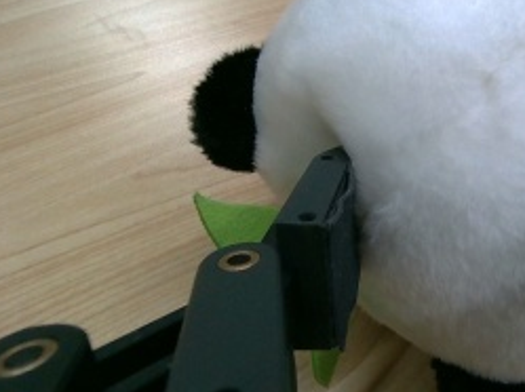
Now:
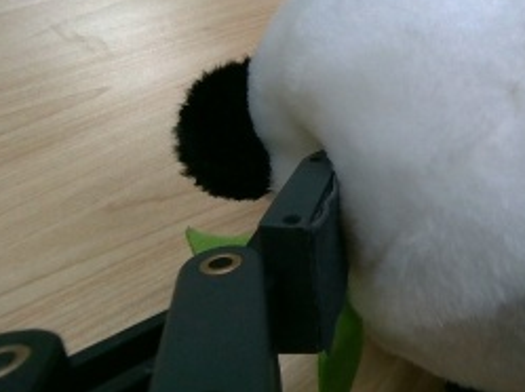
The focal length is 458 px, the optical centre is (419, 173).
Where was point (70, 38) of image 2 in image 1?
[113, 29]
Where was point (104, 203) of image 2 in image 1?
[133, 171]
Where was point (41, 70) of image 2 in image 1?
[86, 56]
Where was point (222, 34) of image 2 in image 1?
[249, 27]
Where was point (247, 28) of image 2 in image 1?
[272, 22]
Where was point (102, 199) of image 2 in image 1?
[131, 167]
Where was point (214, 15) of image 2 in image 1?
[242, 11]
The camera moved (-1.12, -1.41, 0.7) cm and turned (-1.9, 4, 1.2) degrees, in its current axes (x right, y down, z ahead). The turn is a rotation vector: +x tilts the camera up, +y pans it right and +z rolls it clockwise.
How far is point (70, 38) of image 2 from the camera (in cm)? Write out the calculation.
Same point in image 1: (113, 29)
Lens distortion: small
With the camera's turn undone = (113, 29) rotated by (1.9, -4, -1.2) degrees = (57, 11)
Parallax in y = 11 - 38 = -27 px
Pixels from centre = 11 - 173 = -162 px
Depth = (focal length * move down - pixels from centre * move ahead) / parallax = (458 * (-1.41) - (-162) * 0.7) / (-27) = (-645.78 - (-113.4)) / (-27) = -532.38 / (-27) = 19.7 cm
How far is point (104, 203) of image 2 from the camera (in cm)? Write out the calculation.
Same point in image 1: (133, 171)
Lens distortion: small
With the camera's turn undone = (133, 171) rotated by (1.9, -4, -1.2) degrees = (86, 162)
Parallax in y = 162 - 203 = -41 px
Pixels from centre = 162 - 173 = -11 px
Depth = (focal length * move down - pixels from centre * move ahead) / parallax = (458 * (-1.41) - (-11) * 0.7) / (-41) = (-645.78 - (-7.7)) / (-41) = -638.08 / (-41) = 15.6 cm
